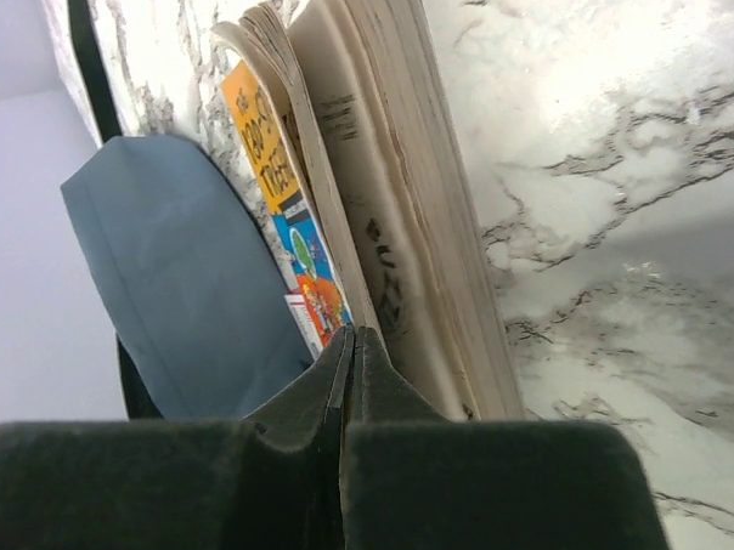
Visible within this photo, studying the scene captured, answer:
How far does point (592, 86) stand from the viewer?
0.111 m

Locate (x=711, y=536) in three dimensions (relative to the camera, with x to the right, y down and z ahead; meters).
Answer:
(0.103, 0.078, 0.139)

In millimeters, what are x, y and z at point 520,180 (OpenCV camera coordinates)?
(46, -28, 140)

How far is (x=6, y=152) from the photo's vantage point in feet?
2.750

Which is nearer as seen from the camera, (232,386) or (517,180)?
(517,180)

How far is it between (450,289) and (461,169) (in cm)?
4.0

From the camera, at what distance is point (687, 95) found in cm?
9.6

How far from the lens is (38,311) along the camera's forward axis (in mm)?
822

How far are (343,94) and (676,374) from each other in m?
0.124

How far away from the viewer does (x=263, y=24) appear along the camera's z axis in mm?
147

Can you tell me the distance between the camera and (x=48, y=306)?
32.65 inches

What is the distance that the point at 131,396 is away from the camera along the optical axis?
31.6 cm

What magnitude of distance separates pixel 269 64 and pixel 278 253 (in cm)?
18.9

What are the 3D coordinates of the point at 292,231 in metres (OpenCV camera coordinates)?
(-0.036, -0.021, 0.234)

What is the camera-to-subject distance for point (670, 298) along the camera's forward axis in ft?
0.388

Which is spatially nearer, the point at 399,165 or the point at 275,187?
the point at 399,165

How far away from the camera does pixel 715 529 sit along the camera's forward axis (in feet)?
0.451

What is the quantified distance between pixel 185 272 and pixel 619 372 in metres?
0.266

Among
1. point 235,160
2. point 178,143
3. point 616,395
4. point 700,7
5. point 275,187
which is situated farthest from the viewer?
point 178,143

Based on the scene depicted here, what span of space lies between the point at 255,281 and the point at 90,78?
372 mm

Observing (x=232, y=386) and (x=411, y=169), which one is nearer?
(x=411, y=169)

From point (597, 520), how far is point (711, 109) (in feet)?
0.323

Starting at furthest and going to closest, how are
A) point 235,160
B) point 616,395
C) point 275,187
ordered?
point 235,160
point 275,187
point 616,395
